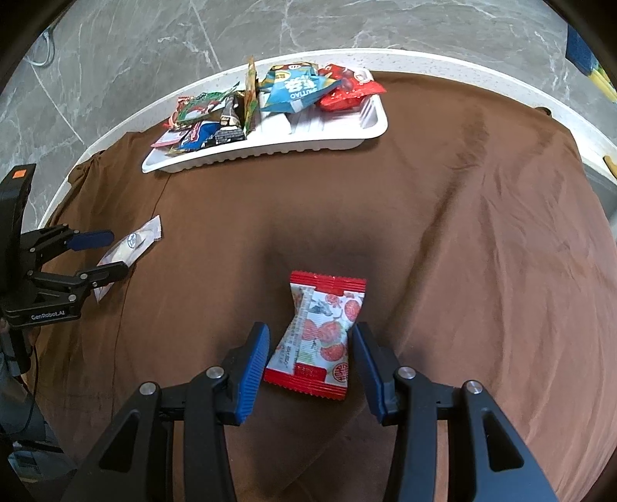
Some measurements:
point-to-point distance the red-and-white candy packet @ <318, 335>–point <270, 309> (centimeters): 4.0
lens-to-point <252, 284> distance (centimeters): 15.5
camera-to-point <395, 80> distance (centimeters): 24.0
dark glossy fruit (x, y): Not visible
